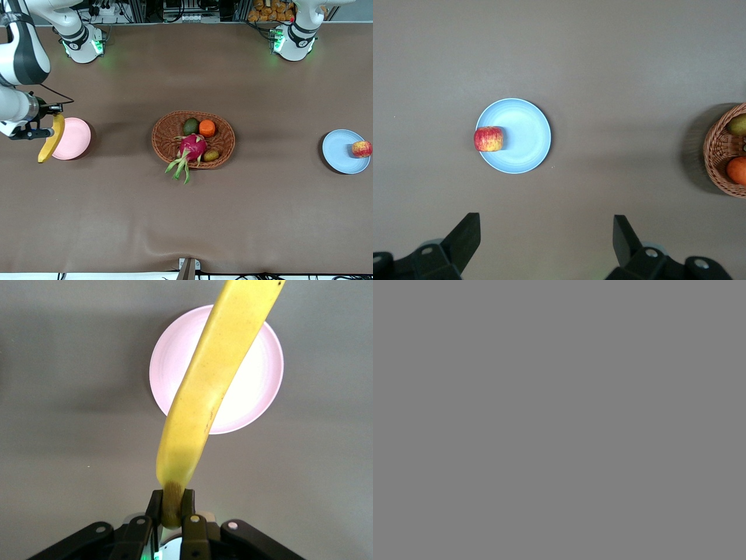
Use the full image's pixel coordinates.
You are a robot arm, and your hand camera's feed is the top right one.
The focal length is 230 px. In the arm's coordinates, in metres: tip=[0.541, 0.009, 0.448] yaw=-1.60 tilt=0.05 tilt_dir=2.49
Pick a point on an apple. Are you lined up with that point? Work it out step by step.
Apple: at (488, 139)
Going straight down, the gripper lands at: (562, 144)
Error right in the picture ≈ -0.178 m
Error up in the picture ≈ 0.023 m
Picture right, in the arm's axes = (cos(yaw), sin(yaw)) = (cos(-1.60), sin(-1.60)) = (-0.029, -1.000)
Picture up, in the arm's axes = (-sin(yaw), cos(yaw)) = (1.000, -0.029)
Move = error right * picture right + error up * picture up = -0.178 * (-0.029, -1.000) + 0.023 * (1.000, -0.029) = (0.028, 0.177) m
Target = tip + move = (0.541, 0.009) + (0.028, 0.177) = (0.569, 0.186) m
Distance to move = sqrt(0.028^2 + 0.177^2) = 0.179 m
Lined up (within 0.02 m)? 0.179 >= 0.02, so no
